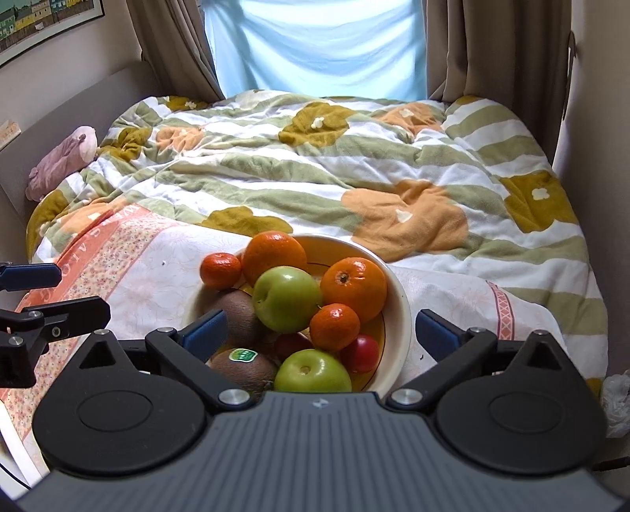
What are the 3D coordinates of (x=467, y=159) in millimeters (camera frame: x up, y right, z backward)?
(213, 384, -666)

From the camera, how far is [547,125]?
865mm

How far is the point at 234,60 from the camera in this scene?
138.5cm

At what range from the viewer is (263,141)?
0.925 meters

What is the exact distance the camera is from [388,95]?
1.272 metres

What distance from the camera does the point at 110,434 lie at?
3.6 cm

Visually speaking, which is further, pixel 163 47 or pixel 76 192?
pixel 163 47

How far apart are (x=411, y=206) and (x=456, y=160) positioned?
18.8cm

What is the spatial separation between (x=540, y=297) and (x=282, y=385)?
1.497ft

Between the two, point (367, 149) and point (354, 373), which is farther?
point (367, 149)

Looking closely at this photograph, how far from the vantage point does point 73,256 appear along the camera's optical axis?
0.382 meters

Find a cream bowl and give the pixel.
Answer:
(402, 311)

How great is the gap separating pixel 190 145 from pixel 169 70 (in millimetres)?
784

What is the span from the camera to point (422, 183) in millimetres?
667

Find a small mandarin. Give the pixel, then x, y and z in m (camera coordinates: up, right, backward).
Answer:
(335, 327), at (-0.059, 0.012, -0.199)

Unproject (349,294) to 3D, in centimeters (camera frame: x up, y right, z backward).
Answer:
(-4.1, 2.5, -23.1)

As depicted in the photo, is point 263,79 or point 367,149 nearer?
point 367,149

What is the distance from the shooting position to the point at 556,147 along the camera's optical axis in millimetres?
890

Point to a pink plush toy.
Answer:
[63,162]

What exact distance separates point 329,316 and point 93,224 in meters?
0.493

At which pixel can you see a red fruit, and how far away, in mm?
(364,353), 212 mm
